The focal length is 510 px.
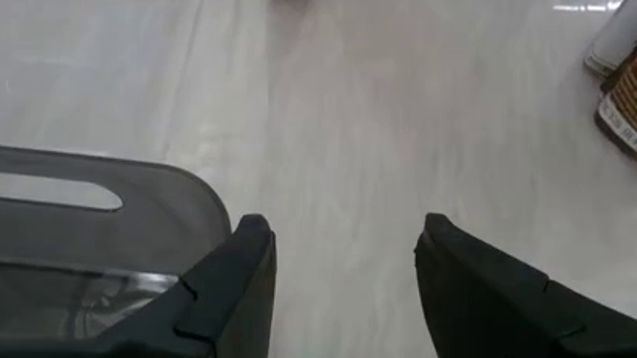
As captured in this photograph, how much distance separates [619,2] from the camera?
12.70 inches

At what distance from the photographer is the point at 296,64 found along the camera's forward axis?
0.272 meters

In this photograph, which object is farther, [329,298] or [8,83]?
[8,83]

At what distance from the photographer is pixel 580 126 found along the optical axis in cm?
27.0

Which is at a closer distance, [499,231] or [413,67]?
[499,231]

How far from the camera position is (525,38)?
29.8cm

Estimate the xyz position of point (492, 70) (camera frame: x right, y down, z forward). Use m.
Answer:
(0.097, -0.061, 0.284)

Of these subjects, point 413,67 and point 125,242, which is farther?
point 413,67

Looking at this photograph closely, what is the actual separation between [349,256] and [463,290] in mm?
140

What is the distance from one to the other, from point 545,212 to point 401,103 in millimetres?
88

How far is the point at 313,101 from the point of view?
0.261 metres

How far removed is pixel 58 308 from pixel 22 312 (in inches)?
0.54

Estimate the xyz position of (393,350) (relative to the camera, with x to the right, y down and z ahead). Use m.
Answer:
(0.029, 0.068, 0.205)

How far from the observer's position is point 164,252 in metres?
0.189

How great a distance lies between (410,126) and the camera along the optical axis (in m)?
0.259

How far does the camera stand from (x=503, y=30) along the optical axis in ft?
0.983

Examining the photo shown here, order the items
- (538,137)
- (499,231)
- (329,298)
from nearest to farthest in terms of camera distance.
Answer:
1. (329,298)
2. (499,231)
3. (538,137)

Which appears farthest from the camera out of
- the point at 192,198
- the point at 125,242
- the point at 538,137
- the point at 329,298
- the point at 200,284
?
the point at 538,137

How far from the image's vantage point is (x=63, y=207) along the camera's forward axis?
165 millimetres

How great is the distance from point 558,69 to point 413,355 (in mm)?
186

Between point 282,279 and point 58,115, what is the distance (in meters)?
0.138

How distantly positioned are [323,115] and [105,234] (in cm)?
12.3

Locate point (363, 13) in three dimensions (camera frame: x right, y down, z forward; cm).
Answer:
(2.6, -9.9, 29.6)
